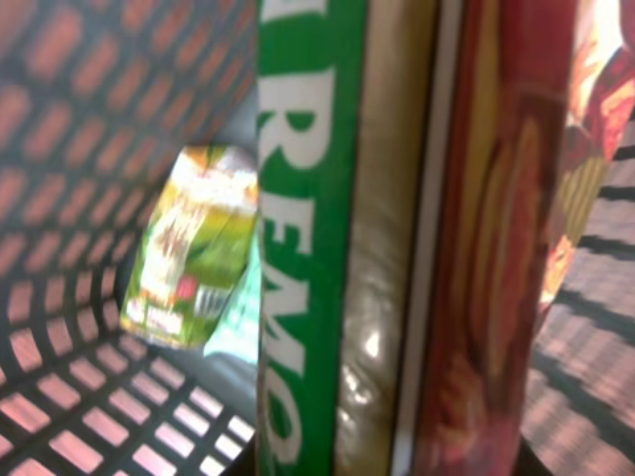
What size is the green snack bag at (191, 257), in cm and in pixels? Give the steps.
Actual size ~ 14.3 cm
Edges: (163, 343), (228, 149)
Size in the image = sqrt((228 - 163)**2 + (343 - 149)**2) = 205 px
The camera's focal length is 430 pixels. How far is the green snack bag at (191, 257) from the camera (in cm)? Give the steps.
Distance = focal length * actual size / size in the image = 430 * 14.3 / 205 = 30.0 cm
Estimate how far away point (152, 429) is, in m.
0.267
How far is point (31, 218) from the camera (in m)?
0.215
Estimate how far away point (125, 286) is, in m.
0.313
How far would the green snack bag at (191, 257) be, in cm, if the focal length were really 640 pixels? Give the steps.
Distance = focal length * actual size / size in the image = 640 * 14.3 / 205 = 44.6 cm
